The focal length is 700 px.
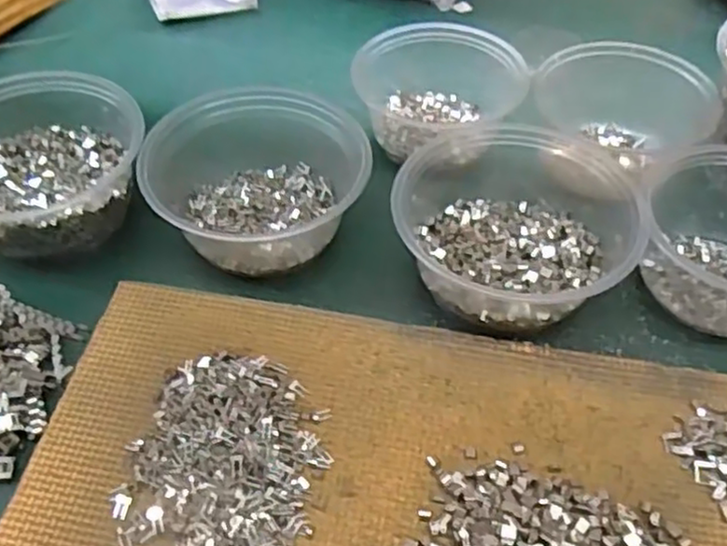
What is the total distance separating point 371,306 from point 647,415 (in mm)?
163

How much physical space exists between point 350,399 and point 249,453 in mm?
63

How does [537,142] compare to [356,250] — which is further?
[537,142]

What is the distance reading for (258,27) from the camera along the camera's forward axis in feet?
2.076

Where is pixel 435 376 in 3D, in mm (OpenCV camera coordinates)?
(39, 57, 383)

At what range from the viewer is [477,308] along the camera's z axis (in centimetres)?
39.2

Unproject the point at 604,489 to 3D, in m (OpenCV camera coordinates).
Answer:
(0.116, 0.105, 0.340)

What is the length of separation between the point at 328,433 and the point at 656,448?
16.6cm

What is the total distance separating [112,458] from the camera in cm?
34.2

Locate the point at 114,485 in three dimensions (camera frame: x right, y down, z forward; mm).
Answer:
(-121, 103, 332)

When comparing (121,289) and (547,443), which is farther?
(121,289)

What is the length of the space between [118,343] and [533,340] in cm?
23.4

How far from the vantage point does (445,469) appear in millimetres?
341

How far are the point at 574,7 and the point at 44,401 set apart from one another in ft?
1.783

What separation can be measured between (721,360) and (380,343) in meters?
0.193

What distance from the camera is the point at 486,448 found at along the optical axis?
0.355 metres

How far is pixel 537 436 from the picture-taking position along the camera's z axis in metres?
0.362

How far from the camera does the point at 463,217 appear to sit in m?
0.445

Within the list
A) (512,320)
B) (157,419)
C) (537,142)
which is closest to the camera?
(157,419)

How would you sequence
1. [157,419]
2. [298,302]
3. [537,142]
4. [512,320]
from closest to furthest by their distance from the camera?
1. [157,419]
2. [512,320]
3. [298,302]
4. [537,142]

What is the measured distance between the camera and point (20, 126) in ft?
1.524

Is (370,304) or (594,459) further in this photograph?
(370,304)

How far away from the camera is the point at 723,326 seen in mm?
412
